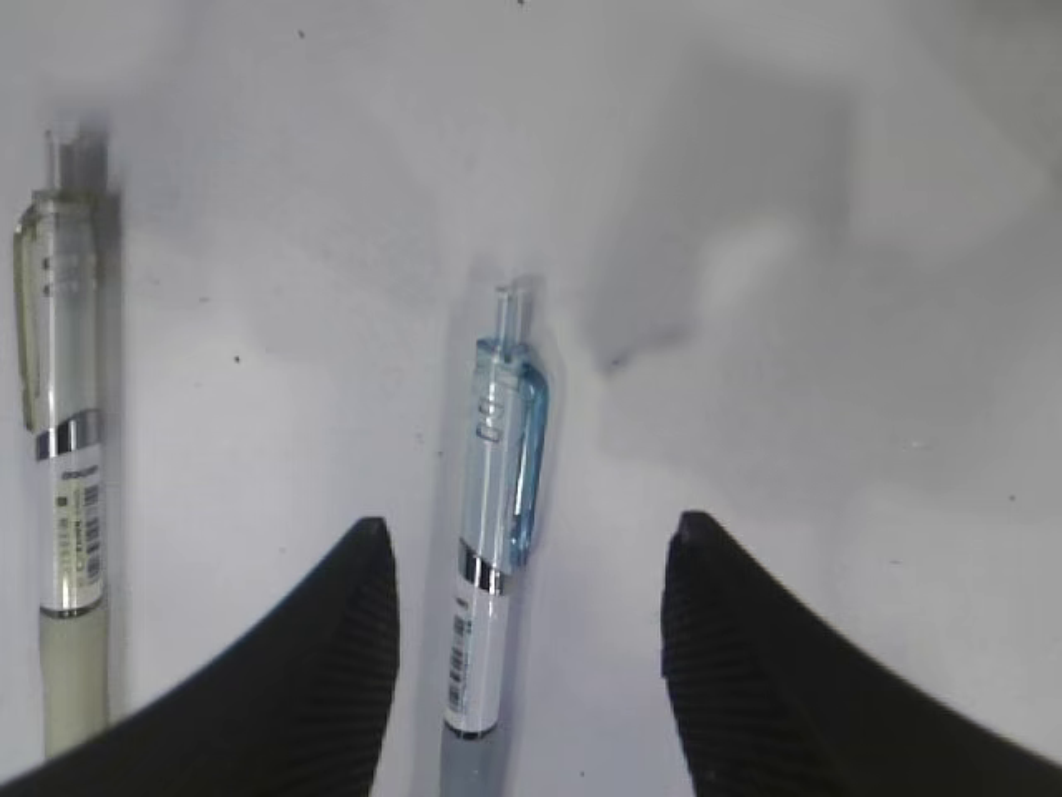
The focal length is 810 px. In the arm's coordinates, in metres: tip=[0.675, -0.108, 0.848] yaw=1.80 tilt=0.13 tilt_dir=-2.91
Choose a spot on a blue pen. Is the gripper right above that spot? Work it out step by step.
Blue pen: at (510, 391)
Spot straight below the gripper: (522, 430)
Error right in the image ≈ -0.003 m
Error up in the image ≈ 0.009 m
Image right, in the arm's axes = (cos(yaw), sin(yaw)) = (cos(1.80), sin(1.80)) = (-0.227, 0.974)
Image up, in the arm's axes = (-sin(yaw), cos(yaw)) = (-0.974, -0.227)
Move = error right × image right + error up × image up = -0.003 × (-0.227, 0.974) + 0.009 × (-0.974, -0.227) = (-0.008, -0.005) m
Goal = tip + move = (0.675, -0.108) + (-0.008, -0.005) = (0.667, -0.113) m
Distance to move = √((-0.008)² + (-0.005)²) = 0.009 m
Lined up (within 0.02 m)? 0.009 < 0.02, so yes
